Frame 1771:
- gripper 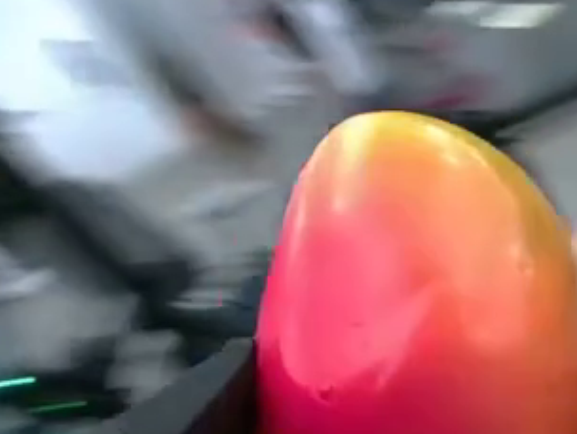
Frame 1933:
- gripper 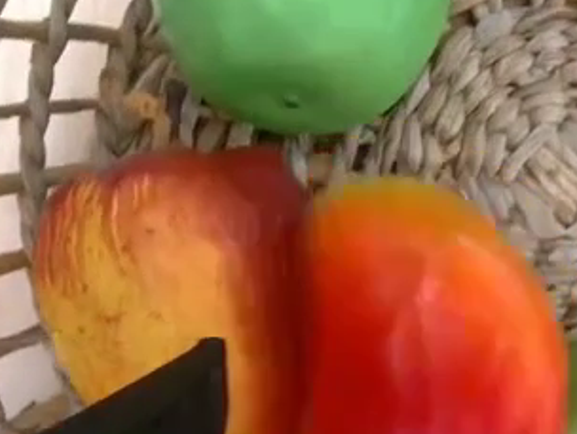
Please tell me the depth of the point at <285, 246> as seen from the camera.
approx. 146mm
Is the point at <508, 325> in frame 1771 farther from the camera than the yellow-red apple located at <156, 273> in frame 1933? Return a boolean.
false
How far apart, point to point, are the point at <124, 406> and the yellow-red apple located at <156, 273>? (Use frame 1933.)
approx. 56mm
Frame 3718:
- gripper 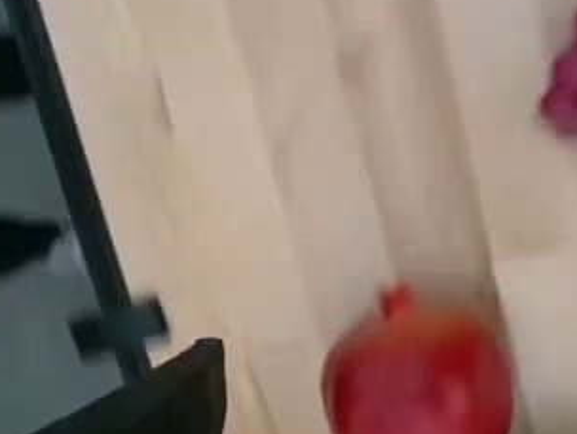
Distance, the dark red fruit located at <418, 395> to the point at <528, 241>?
approx. 95mm
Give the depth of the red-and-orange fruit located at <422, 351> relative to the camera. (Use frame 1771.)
approx. 80mm
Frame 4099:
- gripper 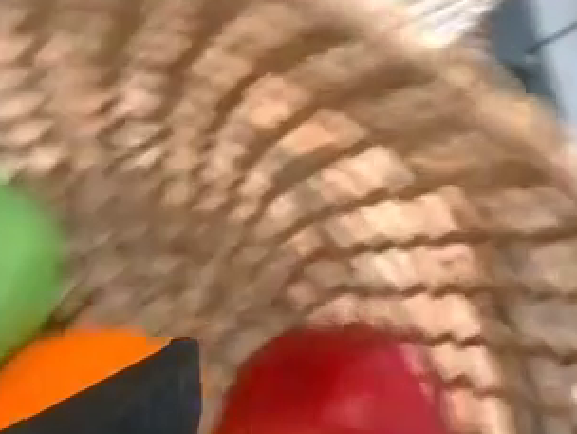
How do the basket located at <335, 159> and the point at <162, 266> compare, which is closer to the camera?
the basket located at <335, 159>
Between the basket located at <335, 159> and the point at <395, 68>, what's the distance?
approx. 129mm
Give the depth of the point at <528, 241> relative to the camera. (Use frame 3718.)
approx. 268mm
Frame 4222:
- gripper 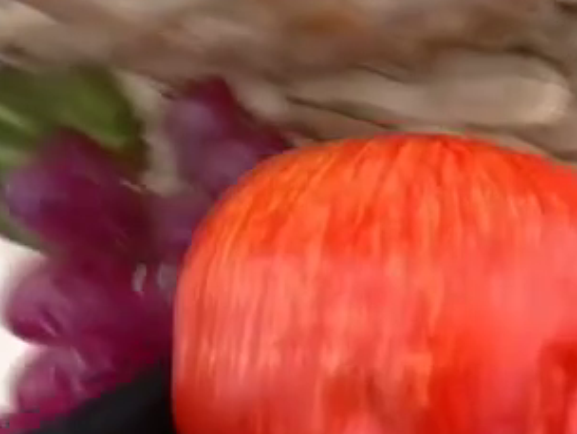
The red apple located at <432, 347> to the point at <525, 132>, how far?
approx. 92mm
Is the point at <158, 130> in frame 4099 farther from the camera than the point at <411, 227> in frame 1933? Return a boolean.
true
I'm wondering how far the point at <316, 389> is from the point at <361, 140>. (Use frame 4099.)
approx. 99mm
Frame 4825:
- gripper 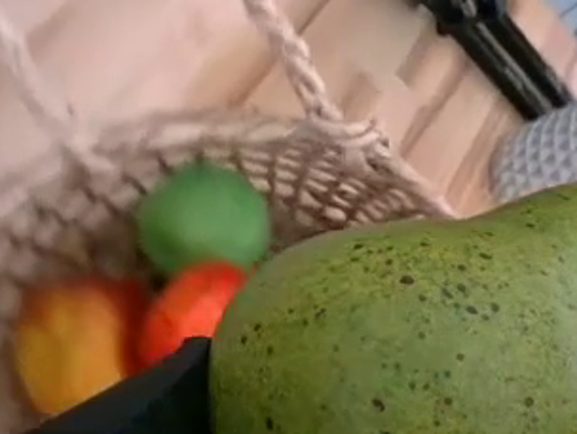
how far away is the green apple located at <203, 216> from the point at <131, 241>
approx. 72mm
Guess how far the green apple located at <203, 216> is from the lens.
approx. 387mm
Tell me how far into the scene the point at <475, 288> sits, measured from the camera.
approx. 86mm
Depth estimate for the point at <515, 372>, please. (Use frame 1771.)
approx. 79mm
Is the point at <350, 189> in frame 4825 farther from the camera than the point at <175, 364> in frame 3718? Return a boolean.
true
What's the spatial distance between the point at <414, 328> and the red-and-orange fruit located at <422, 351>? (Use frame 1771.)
approx. 3mm
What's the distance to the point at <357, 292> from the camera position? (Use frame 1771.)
approx. 85mm
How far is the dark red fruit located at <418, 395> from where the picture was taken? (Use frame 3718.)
approx. 220mm
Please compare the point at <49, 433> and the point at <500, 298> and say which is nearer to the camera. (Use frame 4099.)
the point at <49, 433>
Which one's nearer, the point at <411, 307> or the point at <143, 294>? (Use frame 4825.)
the point at <411, 307>
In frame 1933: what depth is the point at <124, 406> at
approx. 80mm
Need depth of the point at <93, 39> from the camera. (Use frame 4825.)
approx. 472mm
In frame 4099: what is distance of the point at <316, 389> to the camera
approx. 228mm
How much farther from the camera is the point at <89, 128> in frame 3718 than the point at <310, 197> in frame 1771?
254mm
